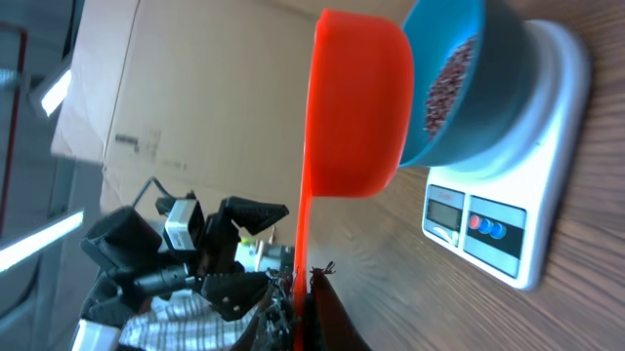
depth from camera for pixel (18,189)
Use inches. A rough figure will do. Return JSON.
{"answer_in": 101}
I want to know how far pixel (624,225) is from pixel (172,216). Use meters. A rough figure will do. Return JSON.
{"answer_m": 0.36}
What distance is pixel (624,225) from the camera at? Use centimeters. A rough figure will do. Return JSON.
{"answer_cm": 19}
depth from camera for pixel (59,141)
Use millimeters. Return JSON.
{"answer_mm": 971}
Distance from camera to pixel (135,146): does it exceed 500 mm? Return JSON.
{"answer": true}
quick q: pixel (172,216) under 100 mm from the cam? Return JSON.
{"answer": false}
